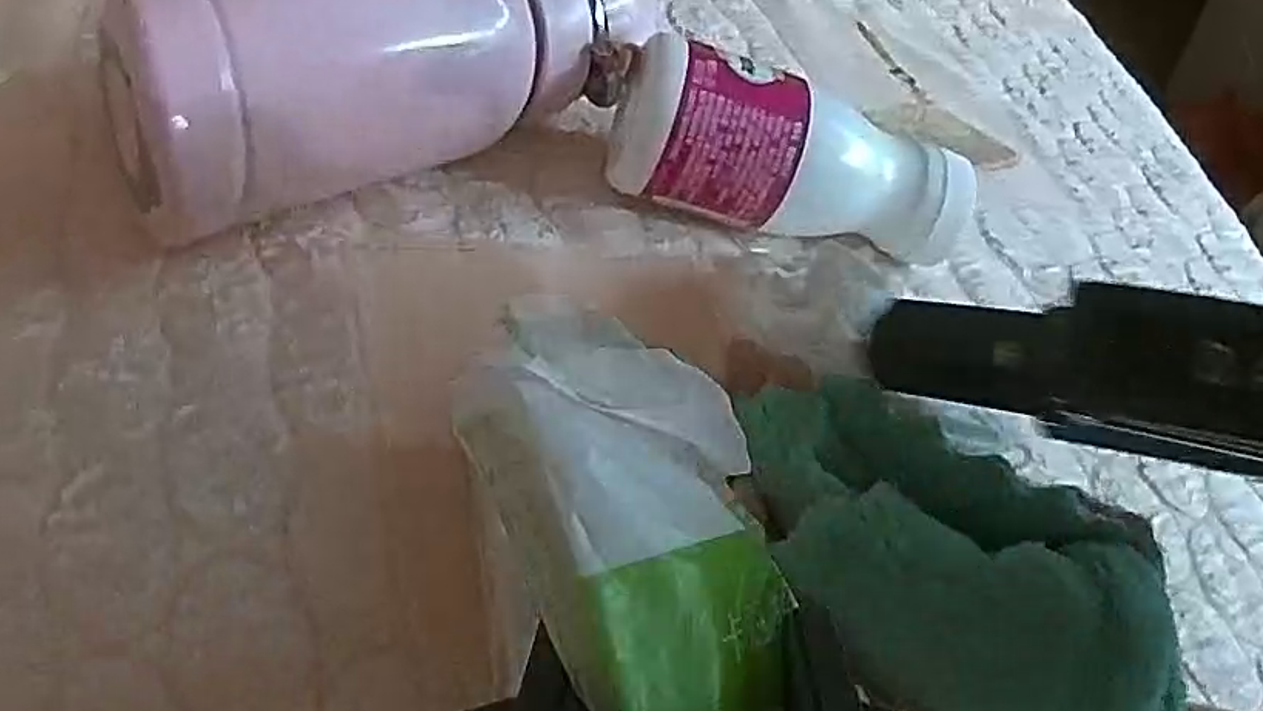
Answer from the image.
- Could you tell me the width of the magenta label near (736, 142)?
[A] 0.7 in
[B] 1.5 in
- B
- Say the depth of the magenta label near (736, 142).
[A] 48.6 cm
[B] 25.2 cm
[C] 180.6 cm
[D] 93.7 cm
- B
